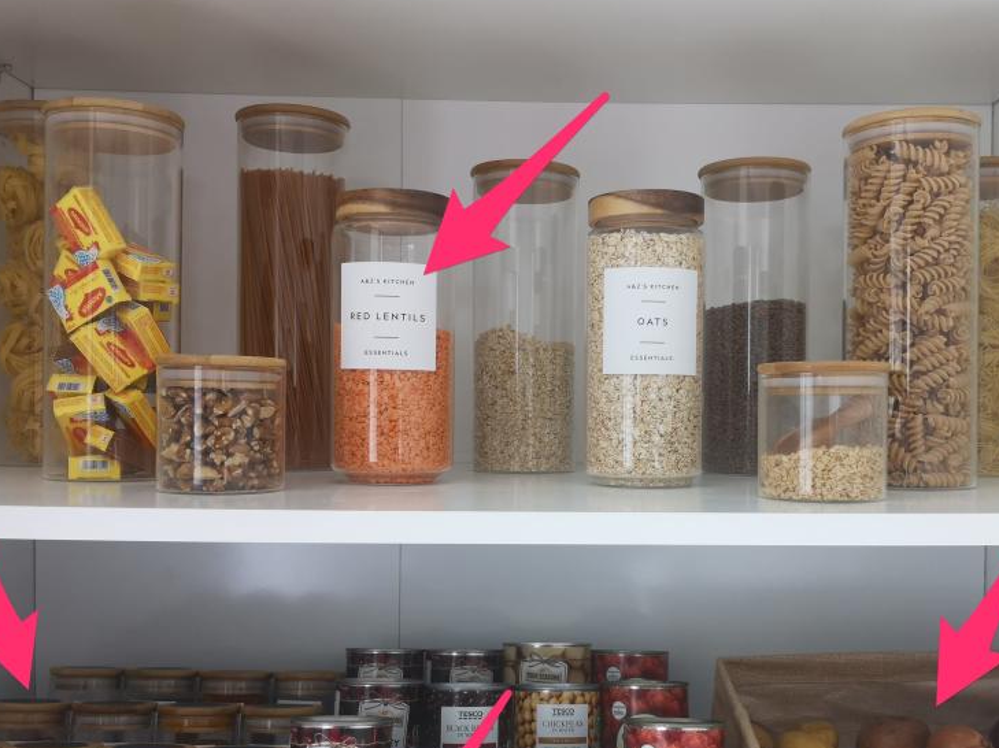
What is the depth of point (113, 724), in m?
1.015
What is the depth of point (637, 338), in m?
0.953
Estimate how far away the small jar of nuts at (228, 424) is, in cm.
87.8
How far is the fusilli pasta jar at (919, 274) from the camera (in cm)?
99.0
